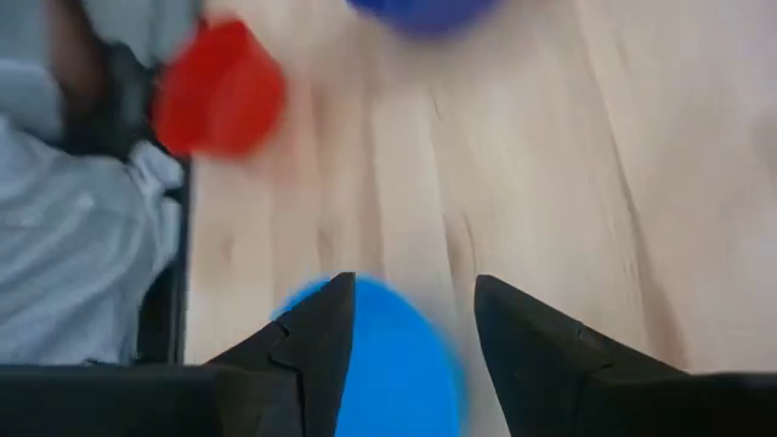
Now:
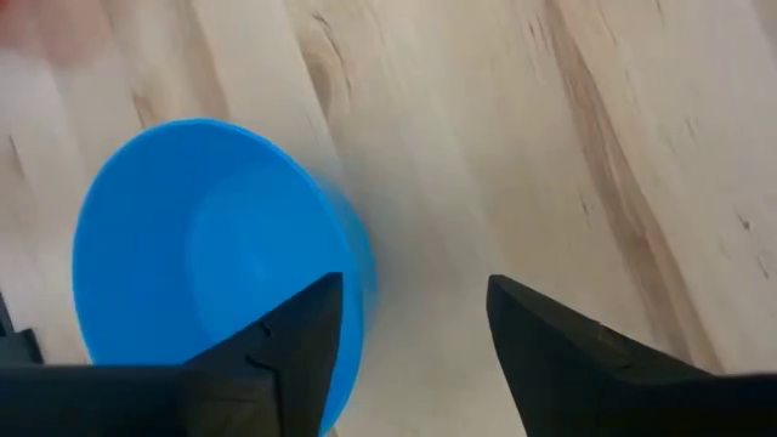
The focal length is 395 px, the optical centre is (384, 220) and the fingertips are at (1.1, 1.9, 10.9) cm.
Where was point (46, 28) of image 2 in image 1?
[277, 166]
